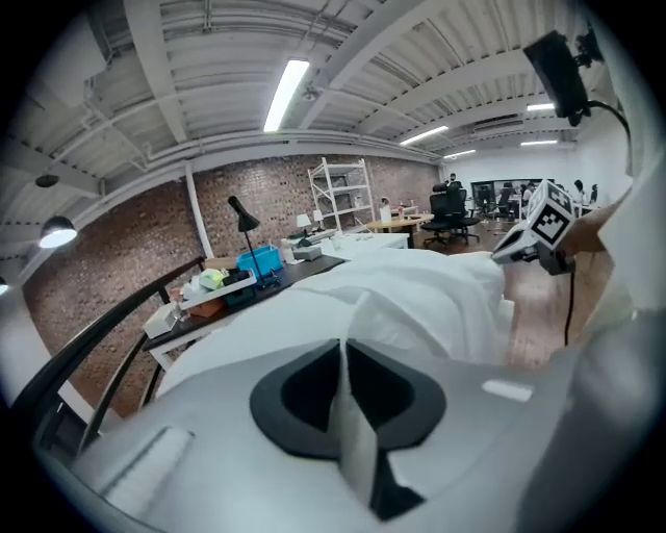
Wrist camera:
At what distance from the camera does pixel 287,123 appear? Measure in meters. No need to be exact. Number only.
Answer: 2.3
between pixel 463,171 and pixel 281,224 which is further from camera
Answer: pixel 463,171
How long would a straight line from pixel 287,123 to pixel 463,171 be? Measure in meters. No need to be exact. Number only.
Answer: 6.3
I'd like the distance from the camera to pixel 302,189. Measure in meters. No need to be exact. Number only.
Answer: 2.9
